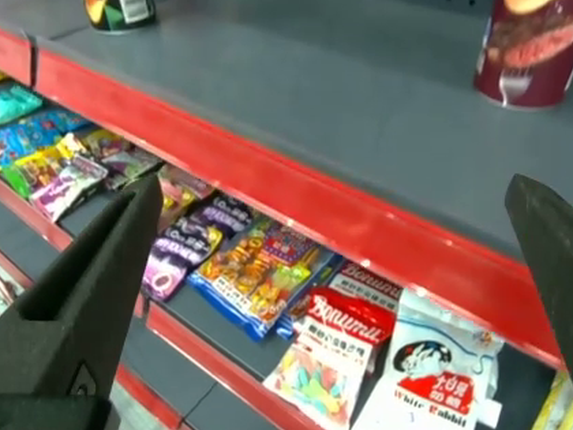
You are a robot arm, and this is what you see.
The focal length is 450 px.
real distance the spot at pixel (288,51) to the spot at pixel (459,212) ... 229 millimeters.
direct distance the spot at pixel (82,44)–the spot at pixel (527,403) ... 667 millimeters.
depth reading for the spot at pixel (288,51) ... 393 millimeters.
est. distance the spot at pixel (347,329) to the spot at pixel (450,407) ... 156 millimeters.
